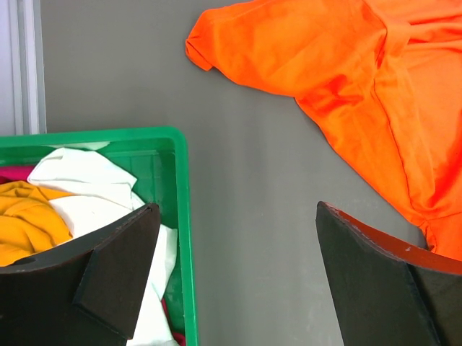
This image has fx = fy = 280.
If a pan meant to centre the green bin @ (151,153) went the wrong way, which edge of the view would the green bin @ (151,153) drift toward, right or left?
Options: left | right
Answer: left
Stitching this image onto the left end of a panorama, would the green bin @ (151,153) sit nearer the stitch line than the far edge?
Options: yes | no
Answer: no
